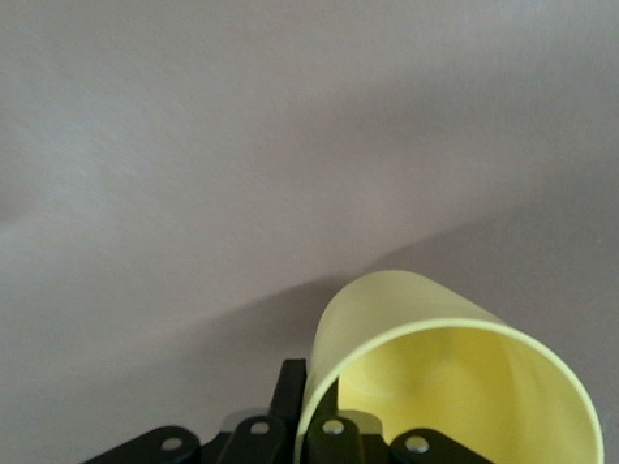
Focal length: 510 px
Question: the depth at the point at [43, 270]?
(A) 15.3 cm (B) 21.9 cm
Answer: (B) 21.9 cm

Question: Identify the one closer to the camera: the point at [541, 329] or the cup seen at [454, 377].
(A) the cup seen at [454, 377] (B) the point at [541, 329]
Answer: (A) the cup seen at [454, 377]

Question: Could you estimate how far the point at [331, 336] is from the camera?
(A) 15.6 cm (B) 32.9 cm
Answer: (A) 15.6 cm

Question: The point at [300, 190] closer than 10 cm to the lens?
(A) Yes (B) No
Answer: (B) No

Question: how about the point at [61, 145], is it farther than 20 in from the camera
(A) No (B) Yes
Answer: (A) No

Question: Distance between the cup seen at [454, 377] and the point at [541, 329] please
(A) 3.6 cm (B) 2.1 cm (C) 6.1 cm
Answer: (C) 6.1 cm

